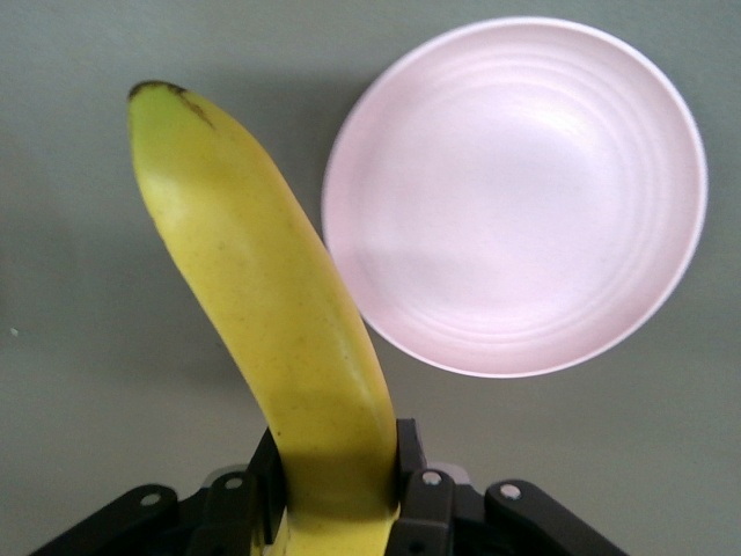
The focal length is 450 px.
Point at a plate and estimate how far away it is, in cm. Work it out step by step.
Position in the image: (515, 196)
Endpoints: (437, 37), (596, 355)
Apparent size = √((596 - 437)² + (355 - 37)²) = 356 px
Actual size ≈ 19.3 cm
Depth = focal length · actual size / apparent size = 450 · 19.3 / 356 = 24.4 cm
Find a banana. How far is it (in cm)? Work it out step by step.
Position in the image: (246, 248)
Endpoints: (219, 334), (344, 289)
Apparent size = √((344 - 219)² + (334 - 289)²) = 133 px
Actual size ≈ 3.4 cm
Depth = focal length · actual size / apparent size = 450 · 3.4 / 133 = 11.5 cm
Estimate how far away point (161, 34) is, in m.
0.26
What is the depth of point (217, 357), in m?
0.34
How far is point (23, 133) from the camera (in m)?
0.30
